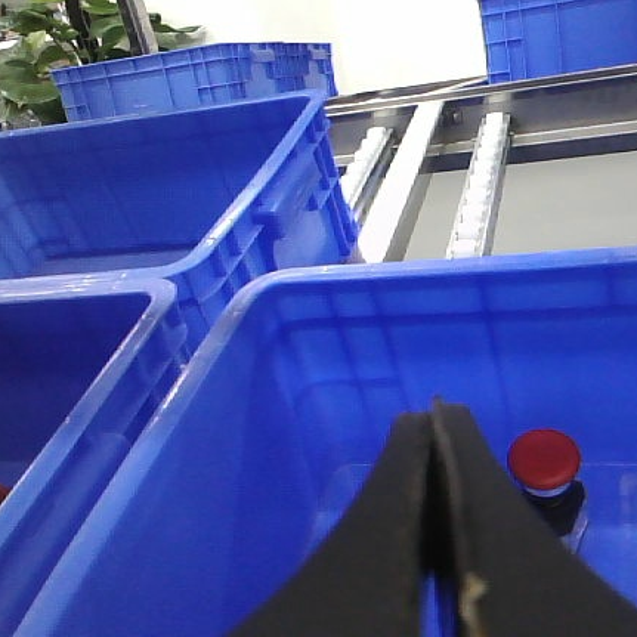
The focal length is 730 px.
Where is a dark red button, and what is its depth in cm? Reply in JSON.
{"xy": [543, 455], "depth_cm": 39.6}
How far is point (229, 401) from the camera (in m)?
0.393
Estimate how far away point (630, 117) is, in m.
1.043
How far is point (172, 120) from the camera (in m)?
0.769
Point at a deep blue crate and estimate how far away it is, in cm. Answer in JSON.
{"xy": [62, 370], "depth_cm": 51.6}
